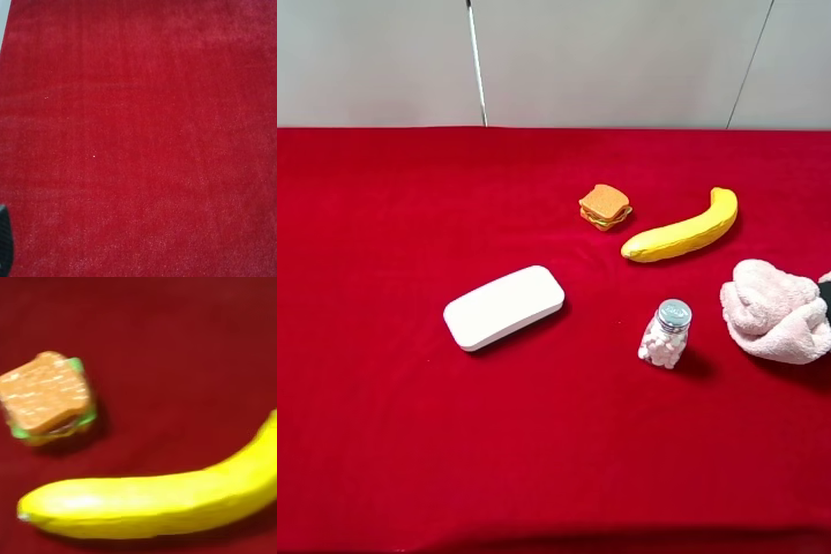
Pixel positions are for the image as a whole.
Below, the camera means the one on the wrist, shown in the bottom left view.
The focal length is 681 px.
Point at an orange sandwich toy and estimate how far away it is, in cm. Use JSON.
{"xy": [44, 396], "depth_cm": 44.7}
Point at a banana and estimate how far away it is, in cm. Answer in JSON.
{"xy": [174, 491], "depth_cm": 40.7}
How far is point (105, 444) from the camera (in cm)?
46.3
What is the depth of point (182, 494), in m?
0.41
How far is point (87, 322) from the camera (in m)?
0.51
